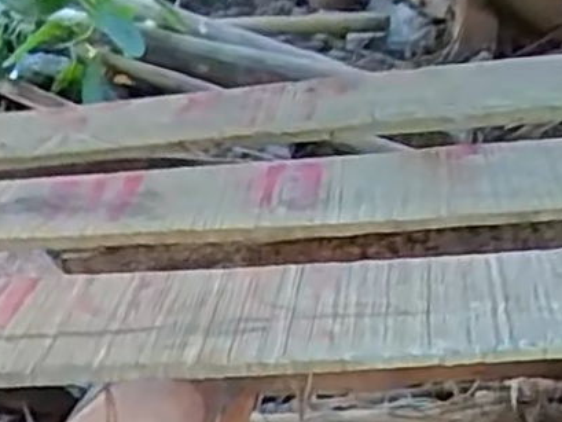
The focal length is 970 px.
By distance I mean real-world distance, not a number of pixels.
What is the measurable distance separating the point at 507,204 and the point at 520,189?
0.020 metres

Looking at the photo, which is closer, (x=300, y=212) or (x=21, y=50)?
(x=300, y=212)

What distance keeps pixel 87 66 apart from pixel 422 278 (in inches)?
49.25

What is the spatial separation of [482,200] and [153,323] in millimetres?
188

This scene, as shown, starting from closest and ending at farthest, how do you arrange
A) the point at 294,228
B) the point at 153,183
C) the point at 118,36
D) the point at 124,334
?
the point at 124,334 → the point at 294,228 → the point at 153,183 → the point at 118,36

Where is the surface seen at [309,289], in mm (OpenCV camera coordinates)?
(13, 36, 447)

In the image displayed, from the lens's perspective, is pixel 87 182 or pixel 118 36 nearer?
pixel 87 182

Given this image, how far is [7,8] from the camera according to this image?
1.680 metres

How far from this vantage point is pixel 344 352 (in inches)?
15.69

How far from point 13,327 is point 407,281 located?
0.185 metres

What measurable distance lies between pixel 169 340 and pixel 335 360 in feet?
0.252

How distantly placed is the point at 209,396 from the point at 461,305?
34.1cm

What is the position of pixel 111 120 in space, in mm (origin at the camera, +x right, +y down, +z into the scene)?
(-118, -63, 675)

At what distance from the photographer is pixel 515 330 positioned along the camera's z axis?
399 mm

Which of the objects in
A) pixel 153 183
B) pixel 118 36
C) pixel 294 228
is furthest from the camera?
pixel 118 36

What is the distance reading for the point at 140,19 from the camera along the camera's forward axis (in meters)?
1.695

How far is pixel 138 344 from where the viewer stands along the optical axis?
1.398ft

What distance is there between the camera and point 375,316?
16.70 inches

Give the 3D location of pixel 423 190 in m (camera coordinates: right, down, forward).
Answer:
(0.079, -0.011, 0.533)

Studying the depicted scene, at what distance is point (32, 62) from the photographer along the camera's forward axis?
166.4cm

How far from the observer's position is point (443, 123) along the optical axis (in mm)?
598

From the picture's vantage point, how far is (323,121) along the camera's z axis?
2.057ft

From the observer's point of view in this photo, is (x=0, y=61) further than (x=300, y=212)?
Yes
